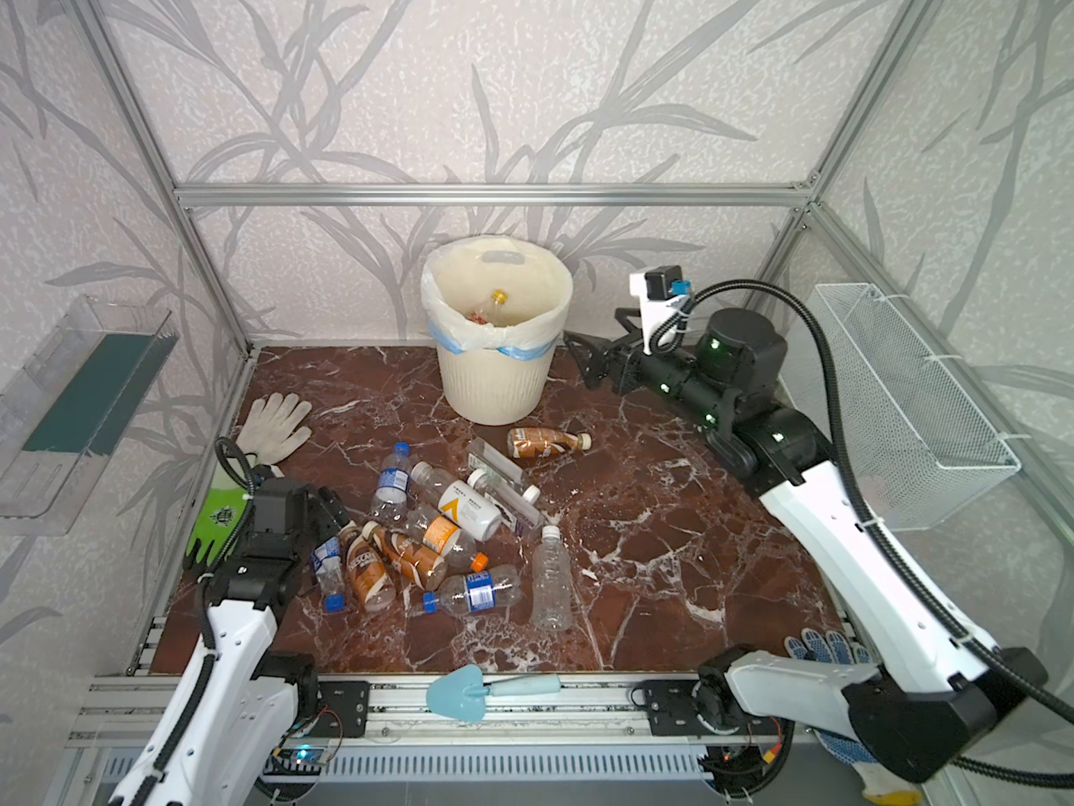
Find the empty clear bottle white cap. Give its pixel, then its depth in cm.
(551, 557), 89.2 cm
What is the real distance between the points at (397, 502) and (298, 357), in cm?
49.8
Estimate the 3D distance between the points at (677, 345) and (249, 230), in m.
0.875
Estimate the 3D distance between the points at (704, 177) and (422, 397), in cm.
71.3
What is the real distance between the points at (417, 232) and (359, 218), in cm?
11.9
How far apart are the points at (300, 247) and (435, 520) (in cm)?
63.2
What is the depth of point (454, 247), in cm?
99.3
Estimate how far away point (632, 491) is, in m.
0.991
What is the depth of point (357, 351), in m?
1.240
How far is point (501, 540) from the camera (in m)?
0.927
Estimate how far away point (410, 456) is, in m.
1.027
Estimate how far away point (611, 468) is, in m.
1.030
